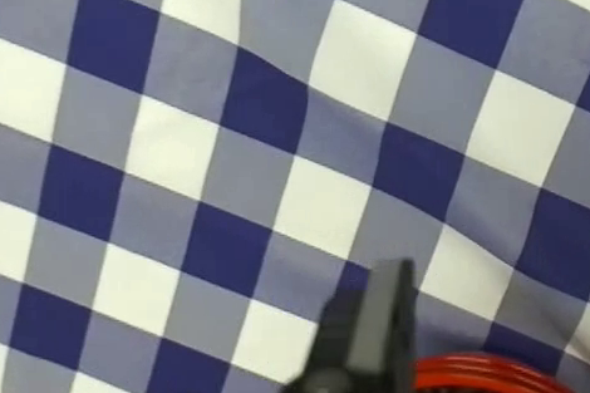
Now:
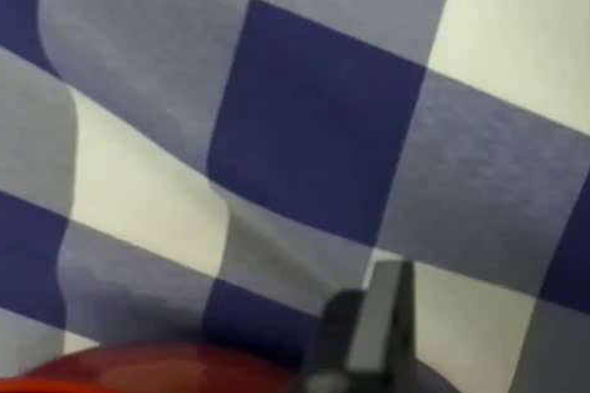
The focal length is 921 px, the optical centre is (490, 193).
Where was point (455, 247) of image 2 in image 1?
out of view
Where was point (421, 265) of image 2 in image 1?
out of view
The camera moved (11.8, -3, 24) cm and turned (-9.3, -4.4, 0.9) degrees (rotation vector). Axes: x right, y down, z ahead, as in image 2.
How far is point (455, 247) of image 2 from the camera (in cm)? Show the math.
Match in image 1: out of view, so can't triangulate
Estimated depth ≈ 21.8 cm
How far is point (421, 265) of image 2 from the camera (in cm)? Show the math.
Match in image 1: out of view, so can't triangulate
Estimated depth ≈ 22.1 cm
